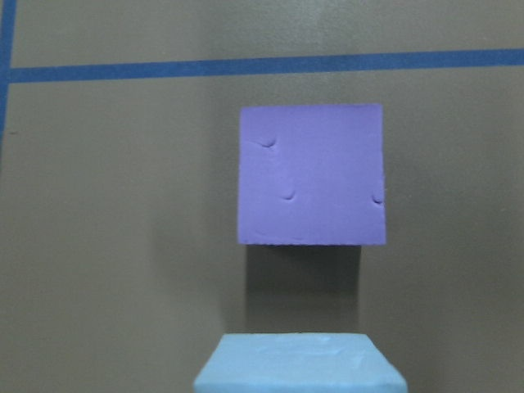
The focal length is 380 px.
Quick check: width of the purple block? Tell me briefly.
60 mm

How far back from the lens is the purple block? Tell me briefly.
That's 160 mm.

